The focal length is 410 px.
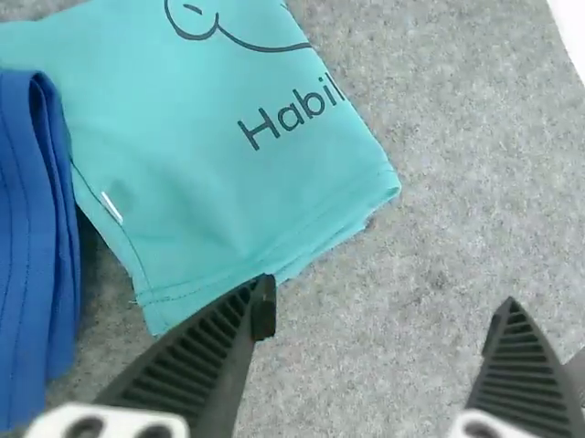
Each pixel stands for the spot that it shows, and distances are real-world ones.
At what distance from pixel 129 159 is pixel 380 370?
18.2 centimetres

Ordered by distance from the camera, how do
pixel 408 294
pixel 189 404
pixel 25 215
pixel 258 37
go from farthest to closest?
pixel 408 294 → pixel 258 37 → pixel 25 215 → pixel 189 404

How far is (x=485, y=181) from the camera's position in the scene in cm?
28.6

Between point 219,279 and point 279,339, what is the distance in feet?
0.204

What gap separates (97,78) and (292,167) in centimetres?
9.9

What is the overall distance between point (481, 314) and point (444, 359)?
40mm

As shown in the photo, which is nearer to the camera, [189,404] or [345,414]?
[189,404]

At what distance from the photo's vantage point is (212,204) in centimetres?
19.9

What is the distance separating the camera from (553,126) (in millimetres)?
311

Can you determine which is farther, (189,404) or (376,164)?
(376,164)

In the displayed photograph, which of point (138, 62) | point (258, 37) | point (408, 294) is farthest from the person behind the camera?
point (408, 294)

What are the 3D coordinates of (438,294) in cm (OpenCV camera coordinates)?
(8.8, 4.8, 26.5)

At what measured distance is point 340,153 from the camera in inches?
8.88

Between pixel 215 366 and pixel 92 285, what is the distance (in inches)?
5.54

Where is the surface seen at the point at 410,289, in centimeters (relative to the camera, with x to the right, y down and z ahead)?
(6.9, 4.4, 25.9)

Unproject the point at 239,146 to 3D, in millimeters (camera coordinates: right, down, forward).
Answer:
(-32, -38, 212)

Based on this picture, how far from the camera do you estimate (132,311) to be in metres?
0.208

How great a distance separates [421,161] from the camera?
0.272m

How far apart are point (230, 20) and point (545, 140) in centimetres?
24.0

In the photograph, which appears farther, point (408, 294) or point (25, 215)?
point (408, 294)

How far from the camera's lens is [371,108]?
263mm

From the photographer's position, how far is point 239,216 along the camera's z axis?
203mm

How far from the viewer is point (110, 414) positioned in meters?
0.070
